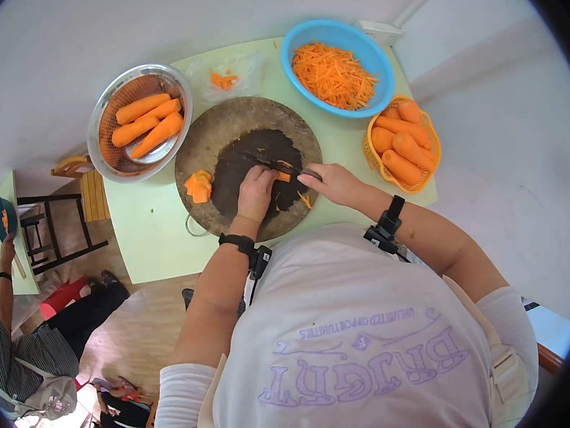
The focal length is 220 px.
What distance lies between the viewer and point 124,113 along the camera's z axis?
408 mm

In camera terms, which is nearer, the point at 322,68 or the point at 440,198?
the point at 322,68

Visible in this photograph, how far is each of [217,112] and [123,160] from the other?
0.281 metres

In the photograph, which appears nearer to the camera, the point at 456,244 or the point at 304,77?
the point at 456,244

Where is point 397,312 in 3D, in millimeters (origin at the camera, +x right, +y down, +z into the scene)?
(107, 91, 169)

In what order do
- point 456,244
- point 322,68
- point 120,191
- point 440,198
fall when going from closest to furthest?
point 456,244 < point 322,68 < point 120,191 < point 440,198

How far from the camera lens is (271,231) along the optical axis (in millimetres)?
499

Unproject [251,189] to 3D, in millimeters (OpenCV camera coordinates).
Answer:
(-66, -48, 422)

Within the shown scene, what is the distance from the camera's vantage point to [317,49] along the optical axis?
45.3 centimetres

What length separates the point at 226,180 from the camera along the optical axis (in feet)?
1.566

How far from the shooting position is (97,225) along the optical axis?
1.203 metres

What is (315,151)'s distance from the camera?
488 mm

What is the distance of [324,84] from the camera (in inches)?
17.08

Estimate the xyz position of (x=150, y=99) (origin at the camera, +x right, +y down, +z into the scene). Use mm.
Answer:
(-338, -293, 423)

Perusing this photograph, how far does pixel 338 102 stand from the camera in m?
0.470

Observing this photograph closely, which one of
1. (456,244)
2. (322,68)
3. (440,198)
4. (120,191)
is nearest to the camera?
(456,244)

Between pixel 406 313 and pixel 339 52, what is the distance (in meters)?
0.622

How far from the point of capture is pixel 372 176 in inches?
21.96

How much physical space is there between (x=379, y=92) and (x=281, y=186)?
0.365 meters

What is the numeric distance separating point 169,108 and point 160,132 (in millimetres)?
65

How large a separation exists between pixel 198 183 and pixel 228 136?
0.130 m

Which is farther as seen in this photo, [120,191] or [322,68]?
[120,191]

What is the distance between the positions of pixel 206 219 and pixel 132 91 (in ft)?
1.340
